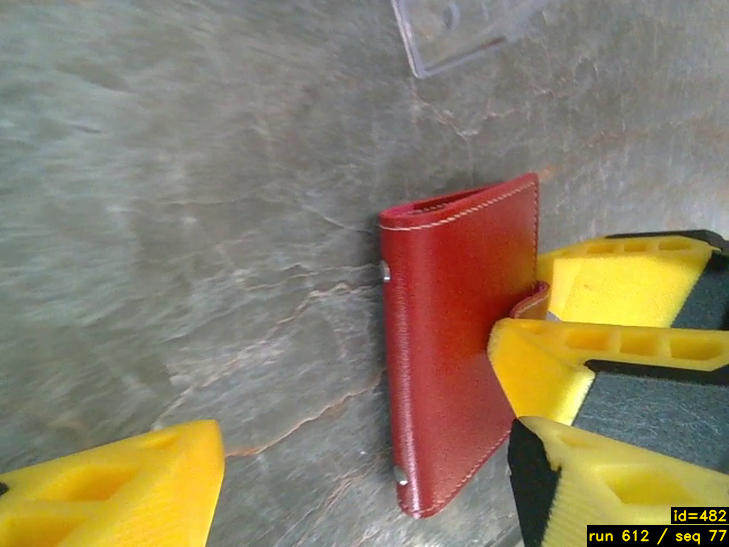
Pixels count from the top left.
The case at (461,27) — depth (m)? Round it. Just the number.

0.14

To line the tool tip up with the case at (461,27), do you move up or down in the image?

up

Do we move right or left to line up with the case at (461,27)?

right

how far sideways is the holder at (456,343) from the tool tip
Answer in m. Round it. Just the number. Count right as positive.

+0.03

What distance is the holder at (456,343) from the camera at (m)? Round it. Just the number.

0.14

